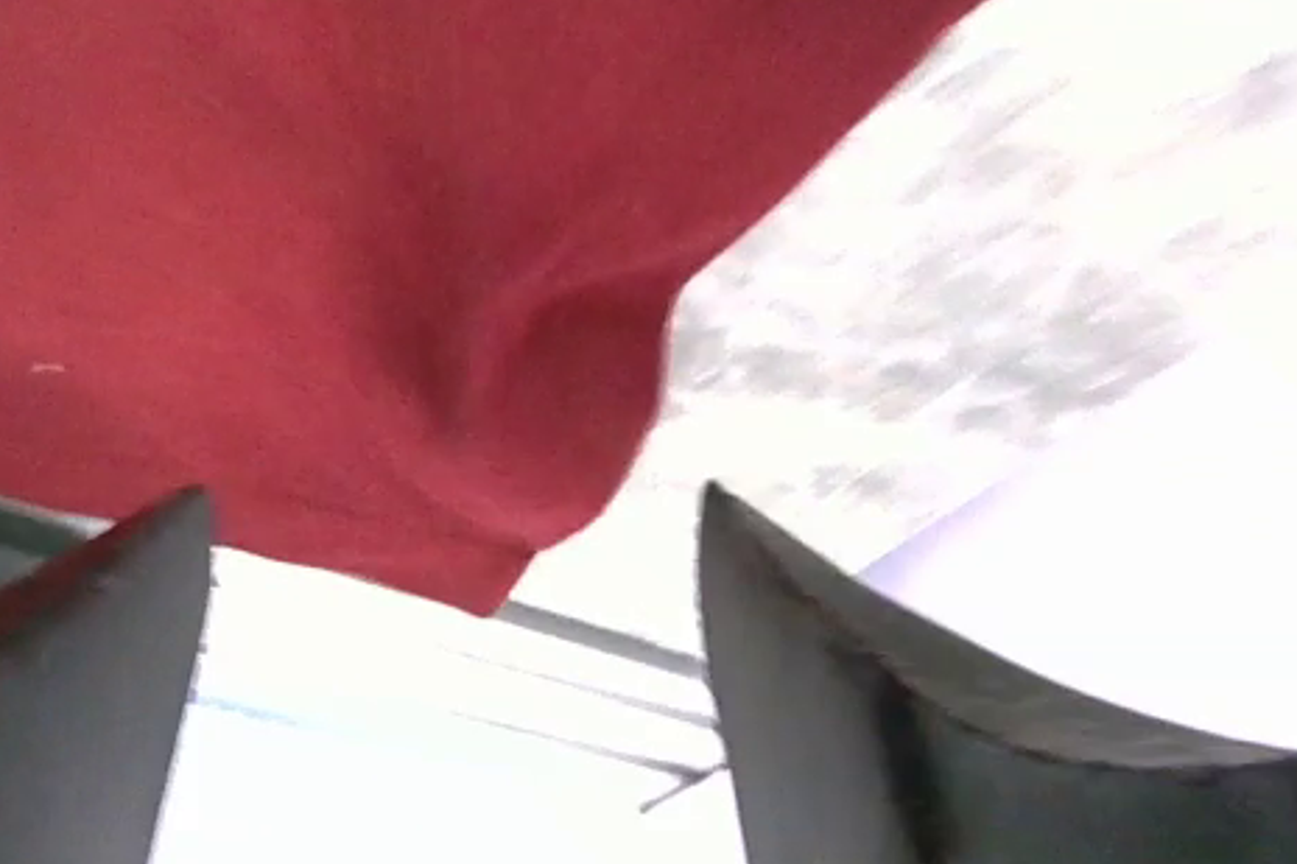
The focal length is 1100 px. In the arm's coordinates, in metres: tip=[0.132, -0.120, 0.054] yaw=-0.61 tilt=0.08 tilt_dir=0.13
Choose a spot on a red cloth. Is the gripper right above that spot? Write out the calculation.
Red cloth: at (104, 110)
Spot straight below the gripper: (442, 280)
Offset right in the picture ≈ -0.047 m
Offset up in the picture ≈ 0.033 m
Picture right, in the arm's axes = (cos(yaw), sin(yaw)) = (cos(-0.61), sin(-0.61)) = (0.820, -0.573)
Picture up, in the arm's axes = (-sin(yaw), cos(yaw)) = (0.573, 0.820)
Move = offset right · picture right + offset up · picture up = -0.047 · (0.820, -0.573) + 0.033 · (0.573, 0.820) = (-0.020, 0.054) m
Goal = tip + move = (0.132, -0.120) + (-0.020, 0.054) = (0.112, -0.066) m
Length of the move = √((-0.020)² + 0.054²) = 0.058 m
Lined up (within 0.02 m)? 0.058 ≥ 0.02, so no
